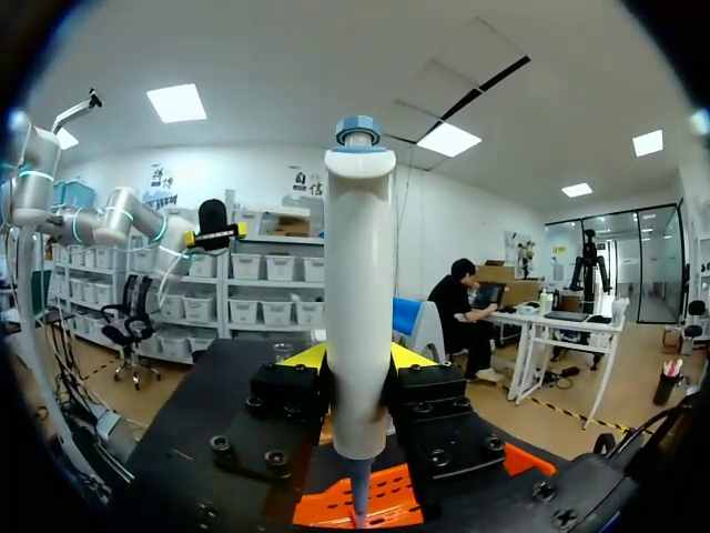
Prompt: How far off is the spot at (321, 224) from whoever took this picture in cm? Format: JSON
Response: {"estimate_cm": 273}

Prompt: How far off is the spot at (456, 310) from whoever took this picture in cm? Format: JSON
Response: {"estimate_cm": 178}

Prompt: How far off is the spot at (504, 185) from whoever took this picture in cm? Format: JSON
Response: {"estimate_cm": 351}

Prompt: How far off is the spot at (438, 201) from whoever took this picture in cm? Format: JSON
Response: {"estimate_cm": 336}

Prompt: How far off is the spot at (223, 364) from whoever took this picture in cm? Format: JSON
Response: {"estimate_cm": 62}

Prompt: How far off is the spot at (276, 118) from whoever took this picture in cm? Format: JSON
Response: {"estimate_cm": 206}

